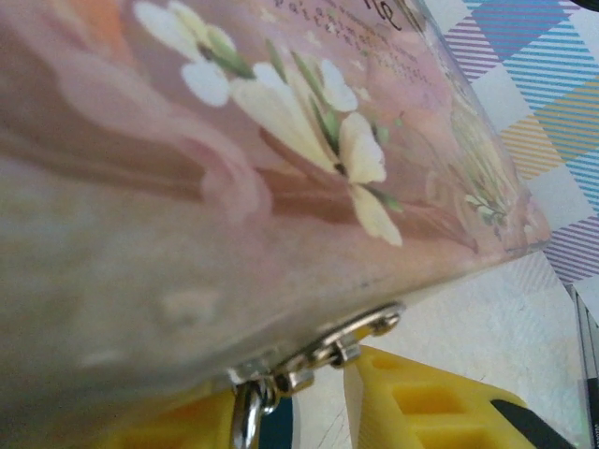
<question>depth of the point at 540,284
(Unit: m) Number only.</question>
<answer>0.434</answer>
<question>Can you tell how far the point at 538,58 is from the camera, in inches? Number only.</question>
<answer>20.3</answer>
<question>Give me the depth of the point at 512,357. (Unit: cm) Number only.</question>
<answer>27.9</answer>
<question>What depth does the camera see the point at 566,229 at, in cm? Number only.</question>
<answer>55.5</answer>
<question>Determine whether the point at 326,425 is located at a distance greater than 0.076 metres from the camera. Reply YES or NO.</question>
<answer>YES</answer>
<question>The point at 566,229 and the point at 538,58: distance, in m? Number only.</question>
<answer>0.256</answer>
